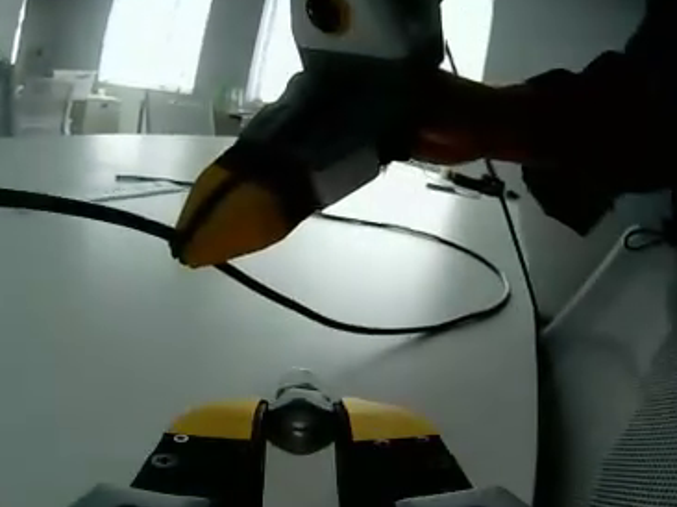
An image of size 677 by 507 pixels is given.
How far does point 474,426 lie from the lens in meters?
0.245

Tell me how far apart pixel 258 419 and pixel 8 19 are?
7052 mm

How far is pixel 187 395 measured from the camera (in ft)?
0.697

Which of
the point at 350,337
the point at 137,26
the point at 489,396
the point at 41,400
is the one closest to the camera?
the point at 41,400

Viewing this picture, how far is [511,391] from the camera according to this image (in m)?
0.293

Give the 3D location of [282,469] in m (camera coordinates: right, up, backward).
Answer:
(-0.026, -0.113, -0.181)

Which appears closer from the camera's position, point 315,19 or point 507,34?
point 315,19

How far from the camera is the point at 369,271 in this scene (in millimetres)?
480

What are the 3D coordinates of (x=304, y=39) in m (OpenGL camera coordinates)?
(-0.017, 0.118, -0.194)

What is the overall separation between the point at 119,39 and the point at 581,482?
522.8 cm

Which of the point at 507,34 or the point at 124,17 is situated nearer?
the point at 507,34

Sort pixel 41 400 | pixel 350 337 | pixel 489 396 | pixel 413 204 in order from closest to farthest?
pixel 41 400
pixel 489 396
pixel 350 337
pixel 413 204

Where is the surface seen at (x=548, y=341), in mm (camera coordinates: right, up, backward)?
(233, -99, -381)

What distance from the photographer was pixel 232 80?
3.033m

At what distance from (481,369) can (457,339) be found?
48 millimetres

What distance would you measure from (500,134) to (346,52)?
11.3 centimetres

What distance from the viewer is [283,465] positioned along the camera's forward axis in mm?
184

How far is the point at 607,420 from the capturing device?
23.1 cm

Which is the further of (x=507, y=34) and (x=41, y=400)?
(x=507, y=34)

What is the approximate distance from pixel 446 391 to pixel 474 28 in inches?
101.48

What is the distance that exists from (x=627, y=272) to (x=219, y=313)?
394 mm

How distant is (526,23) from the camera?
76.63 inches

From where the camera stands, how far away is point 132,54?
11.845 ft
